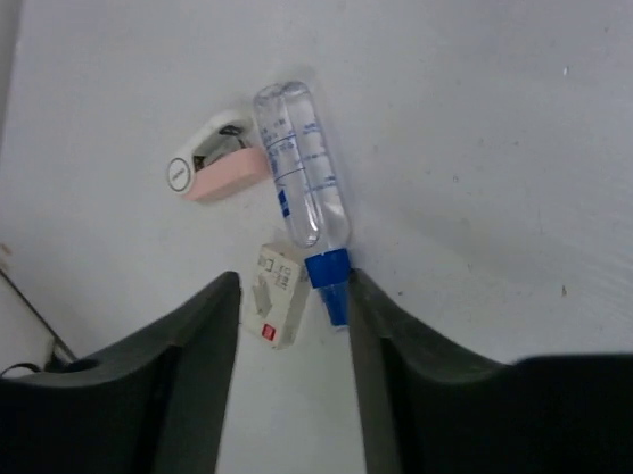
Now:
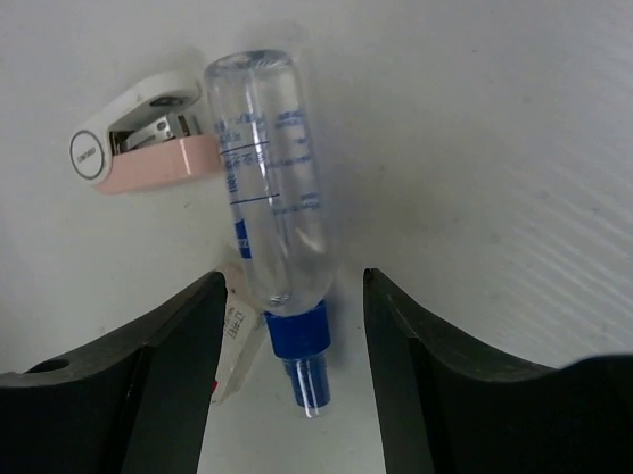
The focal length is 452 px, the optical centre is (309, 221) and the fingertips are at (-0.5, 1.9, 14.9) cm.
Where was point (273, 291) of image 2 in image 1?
[307, 235]
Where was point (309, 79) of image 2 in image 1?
[322, 104]
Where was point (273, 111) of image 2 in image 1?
[299, 123]
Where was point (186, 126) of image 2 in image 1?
[243, 145]
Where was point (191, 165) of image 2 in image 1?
[248, 168]
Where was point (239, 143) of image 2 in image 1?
[277, 139]
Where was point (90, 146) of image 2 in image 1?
[180, 167]
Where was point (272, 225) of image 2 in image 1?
[304, 197]
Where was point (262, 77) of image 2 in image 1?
[290, 102]
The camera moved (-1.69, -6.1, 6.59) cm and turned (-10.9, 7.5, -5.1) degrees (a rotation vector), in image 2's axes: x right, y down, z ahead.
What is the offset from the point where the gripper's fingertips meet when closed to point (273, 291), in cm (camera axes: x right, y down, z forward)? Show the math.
Match in image 1: (307, 235)
Lens distortion: small
Corrected for the turn = (307, 235) rotated by (10.9, -7.5, 5.1) degrees = (250, 145)
Parallax in y = 145 - 291 = -146 px
Pixels from centre = 145 - 221 = -76 px
Depth = (focal length * move down - pixels from centre * move ahead) / parallax = (452 * (-6.1) - (-76) * 6.59) / (-146) = (-2757.2 - (-500.84)) / (-146) = -2256.36 / (-146) = 15.5 cm
Right of the camera = (x - centre x) * depth / focal length = (273 - 309) * 15.5 / 452 = -1.2 cm
Down from the camera = (y - centre y) * depth / focal length = (291 - 221) * 15.5 / 452 = 2.4 cm
Offset = (right, down, depth) - fingertips = (-1.2, 2.4, 15.5) - (-0.5, 1.9, 14.9) = (-0.7, 0.5, 0.6) cm
Is that point where the fingertips would close? yes
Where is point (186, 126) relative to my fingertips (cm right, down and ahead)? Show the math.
Match in image 1: (243, 145)
Lens distortion: small
Corrected for the turn = (243, 145) rotated by (10.9, -7.5, 5.1) degrees = (187, 40)
Parallax in y = 40 - 126 = -86 px
Pixels from centre = 40 - 221 = -181 px
Depth = (focal length * move down - pixels from centre * move ahead) / parallax = (452 * (-6.1) - (-181) * 6.59) / (-86) = (-2757.2 - (-1192.79)) / (-86) = -1564.41 / (-86) = 18.2 cm
Right of the camera = (x - centre x) * depth / focal length = (186 - 309) * 18.2 / 452 = -5.0 cm
Down from the camera = (y - centre y) * depth / focal length = (126 - 221) * 18.2 / 452 = -3.8 cm
Offset = (right, down, depth) - fingertips = (-5.0, -3.8, 18.2) - (-0.5, 1.9, 14.9) = (-4.5, -5.7, 3.3) cm
Is that point where the fingertips would close? no
